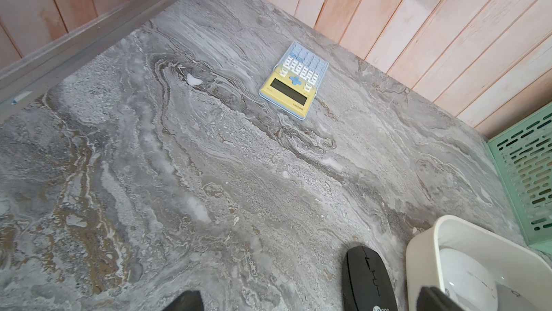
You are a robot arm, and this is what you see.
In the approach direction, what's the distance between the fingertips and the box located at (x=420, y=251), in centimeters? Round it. 15
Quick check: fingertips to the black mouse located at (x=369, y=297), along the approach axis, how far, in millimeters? 95
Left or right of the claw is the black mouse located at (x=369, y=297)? right
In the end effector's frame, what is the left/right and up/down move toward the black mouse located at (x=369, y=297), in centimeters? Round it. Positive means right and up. [6, -14]
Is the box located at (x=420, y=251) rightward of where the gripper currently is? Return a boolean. true
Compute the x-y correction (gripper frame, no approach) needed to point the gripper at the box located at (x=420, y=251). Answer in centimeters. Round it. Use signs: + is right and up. [14, -13]
